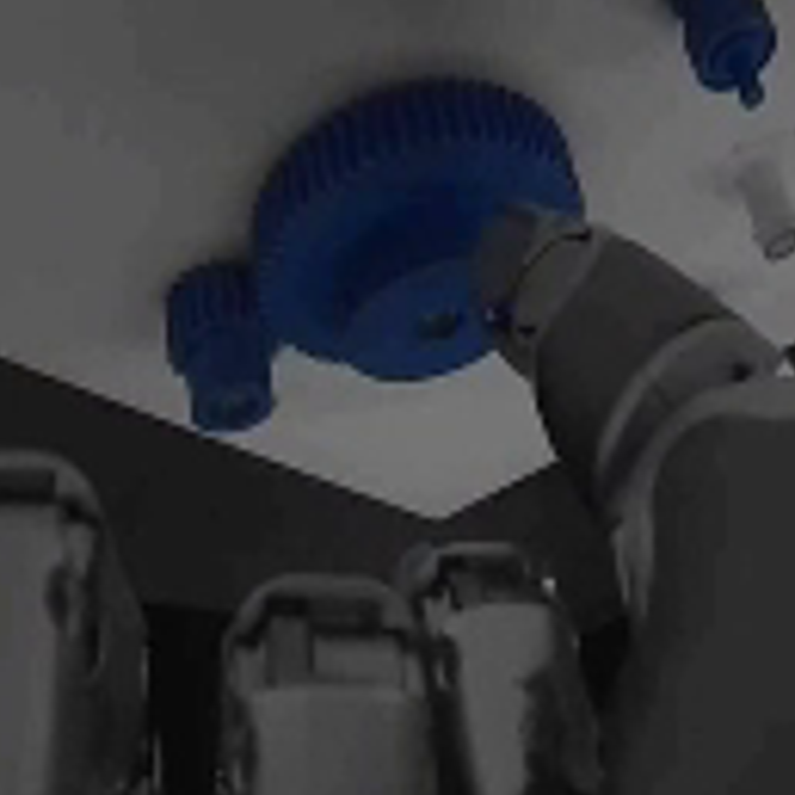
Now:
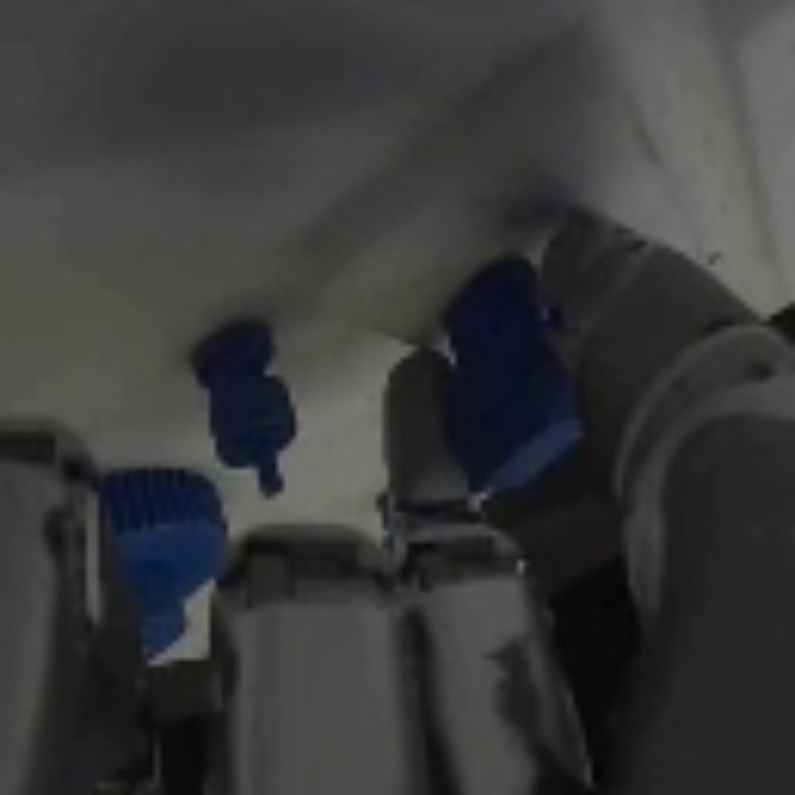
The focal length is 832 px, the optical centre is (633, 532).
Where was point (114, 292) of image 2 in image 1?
out of view
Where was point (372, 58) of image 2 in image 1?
out of view
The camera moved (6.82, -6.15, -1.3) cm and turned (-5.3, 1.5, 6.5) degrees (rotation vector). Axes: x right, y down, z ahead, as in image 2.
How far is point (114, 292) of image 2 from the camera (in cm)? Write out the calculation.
Match in image 1: out of view, so can't triangulate
Estimated depth ≈ 10.0 cm
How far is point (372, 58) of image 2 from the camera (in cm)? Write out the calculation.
Match in image 1: out of view, so can't triangulate
Estimated depth ≈ 9.2 cm
